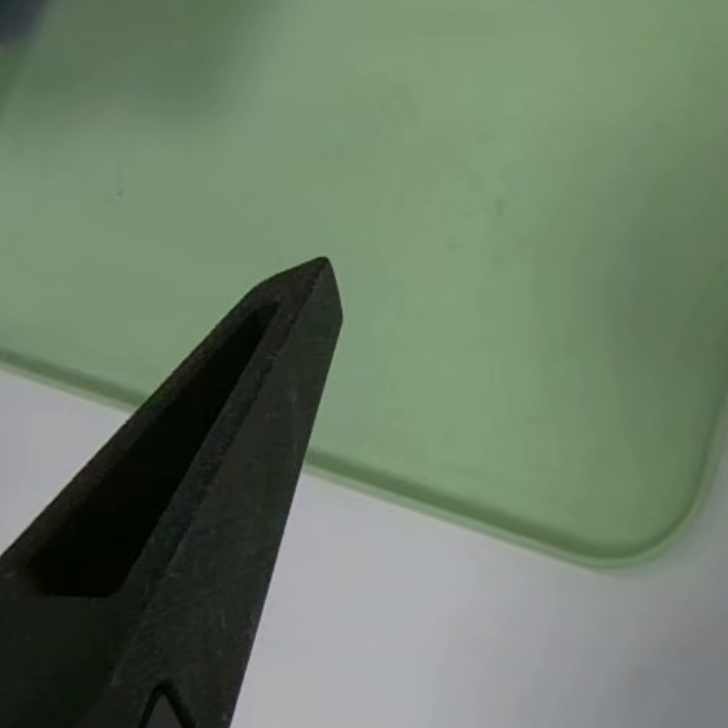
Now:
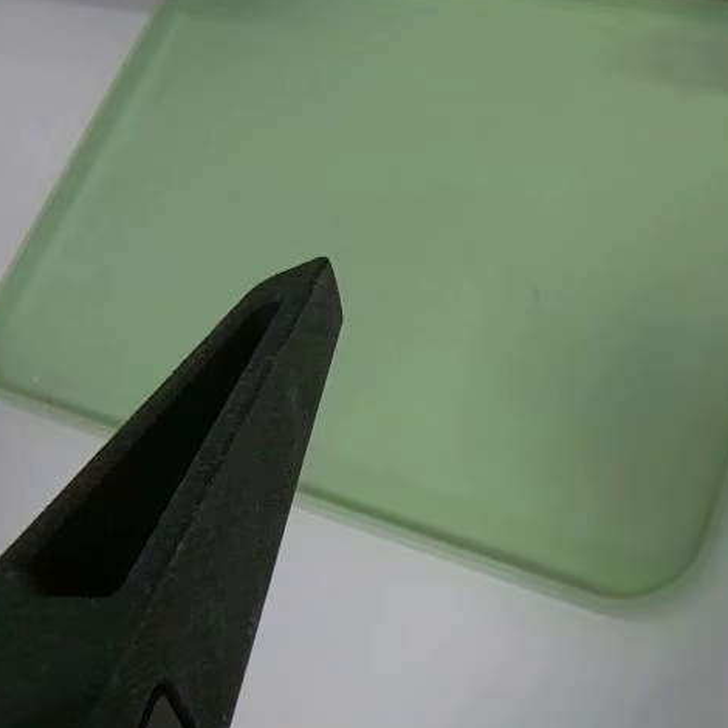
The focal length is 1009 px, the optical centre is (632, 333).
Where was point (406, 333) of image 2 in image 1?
[363, 261]
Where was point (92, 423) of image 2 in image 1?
[45, 376]
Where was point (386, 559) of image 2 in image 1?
[360, 515]
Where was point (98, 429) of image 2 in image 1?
[50, 382]
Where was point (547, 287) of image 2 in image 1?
[514, 199]
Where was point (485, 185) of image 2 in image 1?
[439, 81]
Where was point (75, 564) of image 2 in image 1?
on the gripper
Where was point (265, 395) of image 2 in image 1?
on the gripper
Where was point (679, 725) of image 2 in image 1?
[681, 690]
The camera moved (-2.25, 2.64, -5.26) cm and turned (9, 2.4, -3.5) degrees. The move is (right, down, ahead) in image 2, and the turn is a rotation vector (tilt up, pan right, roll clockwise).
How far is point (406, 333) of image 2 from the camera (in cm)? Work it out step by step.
Match in image 1: (363, 261)
Lens distortion: small
Without the rotation = (363, 261) rotated by (-9, -2.4, 3.5) degrees = (317, 402)
Parallax in x = 317 - 406 = -89 px
Pixels from centre = 317 - 632 = -315 px
Depth = (focal length * move right - pixels from centre * move ahead) / parallax = (1009 * (-2.25) - (-315) * (-5.26)) / (-89) = (-2270.25 - 1656.9) / (-89) = -3927.15 / (-89) = 44.1 cm
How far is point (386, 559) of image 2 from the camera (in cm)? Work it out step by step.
Match in image 1: (360, 515)
Lens distortion: small
Without the rotation = (360, 515) rotated by (-9, -2.4, 3.5) degrees = (286, 669)
Parallax in y = 669 - 559 = 110 px
Pixels from centre = 669 - 333 = 336 px
Depth = (focal length * move down - pixels from centre * move ahead) / parallax = (1009 * 2.64 - 336 * (-5.26)) / 110 = (2663.76 - (-1767.36)) / 110 = 4431.12 / 110 = 40.3 cm
